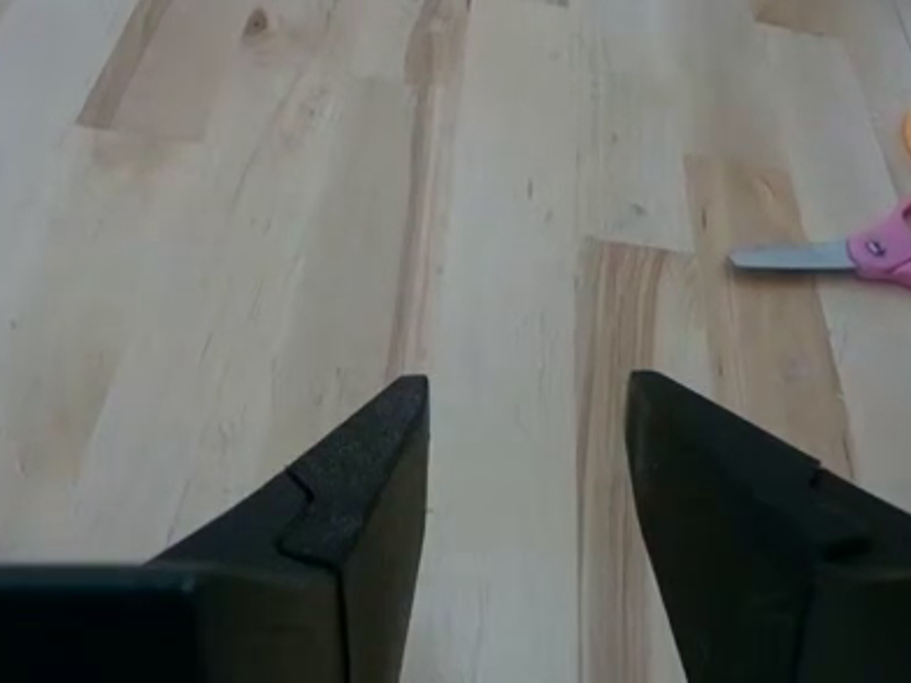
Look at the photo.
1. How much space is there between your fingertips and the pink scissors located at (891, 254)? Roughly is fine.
My estimate: 21 cm.
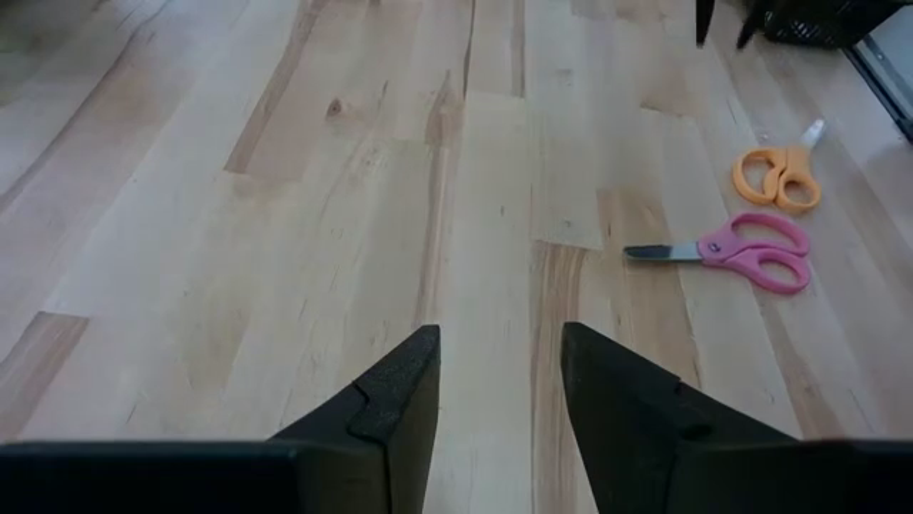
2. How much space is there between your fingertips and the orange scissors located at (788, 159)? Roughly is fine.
My estimate: 32 cm.
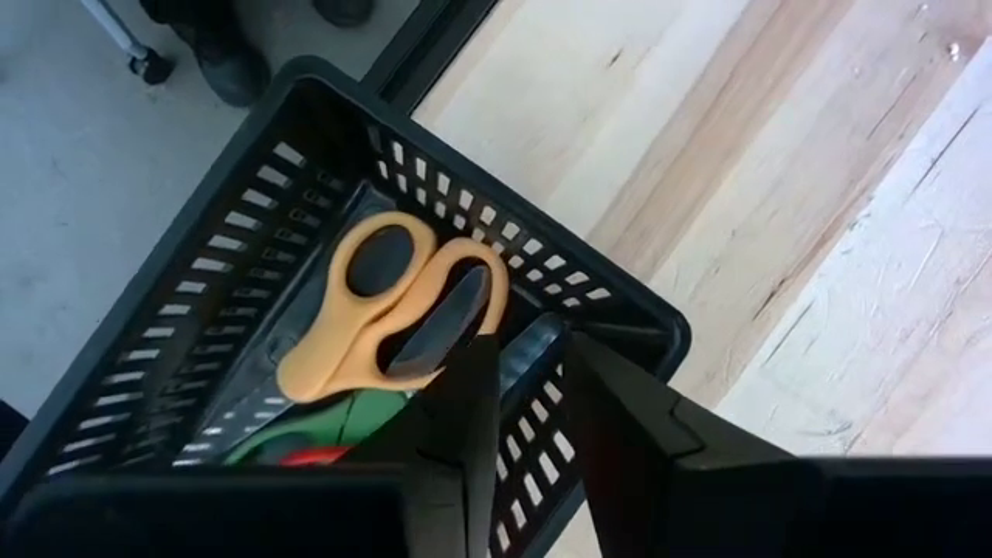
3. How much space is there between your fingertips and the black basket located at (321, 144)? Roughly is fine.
My estimate: 8 cm.
